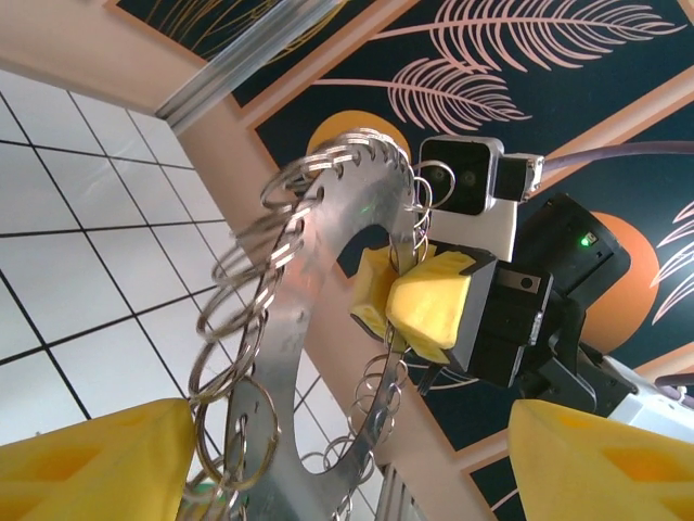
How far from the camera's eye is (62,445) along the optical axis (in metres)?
0.072

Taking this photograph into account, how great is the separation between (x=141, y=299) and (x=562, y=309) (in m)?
0.394

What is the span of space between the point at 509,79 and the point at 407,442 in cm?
61.6

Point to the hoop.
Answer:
(287, 358)

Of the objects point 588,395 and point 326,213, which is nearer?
point 326,213

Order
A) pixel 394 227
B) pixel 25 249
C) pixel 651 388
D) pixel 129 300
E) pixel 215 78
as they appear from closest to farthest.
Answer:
pixel 394 227
pixel 651 388
pixel 25 249
pixel 129 300
pixel 215 78

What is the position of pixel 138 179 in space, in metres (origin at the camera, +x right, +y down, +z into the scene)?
(-0.269, -0.108, 0.556)

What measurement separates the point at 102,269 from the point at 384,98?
49.0 centimetres

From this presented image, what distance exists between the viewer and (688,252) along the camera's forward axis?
2.031 feet

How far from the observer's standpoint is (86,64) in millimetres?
558

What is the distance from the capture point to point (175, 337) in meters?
0.460

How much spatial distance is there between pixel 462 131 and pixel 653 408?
480mm

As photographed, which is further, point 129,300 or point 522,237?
point 129,300

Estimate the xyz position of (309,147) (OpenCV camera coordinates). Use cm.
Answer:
(-6.0, -19.7, 72.9)

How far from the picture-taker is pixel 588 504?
6.5 centimetres

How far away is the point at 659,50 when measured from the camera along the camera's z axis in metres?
0.598

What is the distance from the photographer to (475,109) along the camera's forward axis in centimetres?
66.2

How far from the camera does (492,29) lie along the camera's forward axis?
0.642 meters
